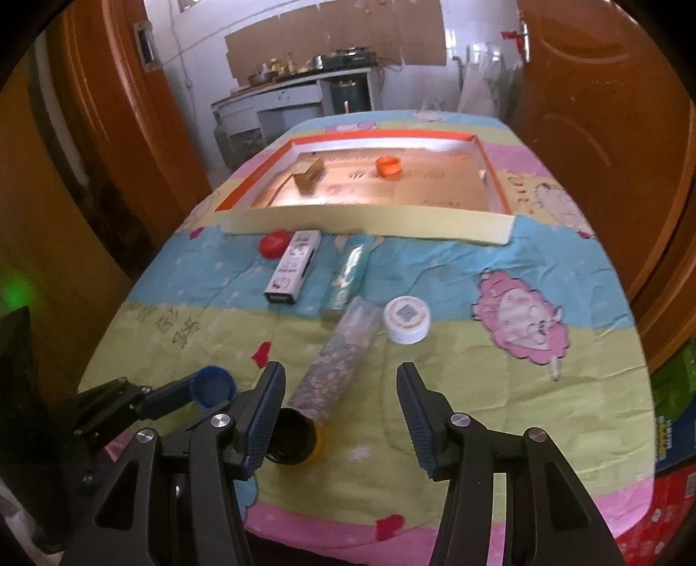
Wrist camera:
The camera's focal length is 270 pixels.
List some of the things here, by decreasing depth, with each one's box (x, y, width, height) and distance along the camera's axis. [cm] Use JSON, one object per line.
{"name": "small brown box", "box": [292, 157, 32, 37], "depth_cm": 30.3}
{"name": "orange ring", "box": [375, 156, 27, 21], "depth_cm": 28.9}
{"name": "red ball", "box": [259, 230, 33, 29], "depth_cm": 23.7}
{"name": "white and black box", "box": [264, 230, 57, 74], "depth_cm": 20.4}
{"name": "teal box", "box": [320, 234, 54, 87], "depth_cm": 19.7}
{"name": "white round container", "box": [383, 296, 48, 49], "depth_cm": 16.2}

